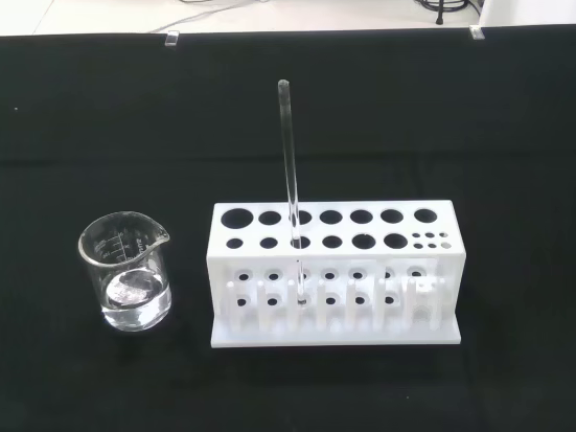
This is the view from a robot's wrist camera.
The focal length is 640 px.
the white test tube rack, width
Reply in plain English.
That'd be about 13.1 cm.
Depth of the white test tube rack from the viewer? Reply in plain English.
Close to 56.4 cm.
How long is the white test tube rack, as best you can tell? Reply in plain English.
About 22.6 cm, I think.
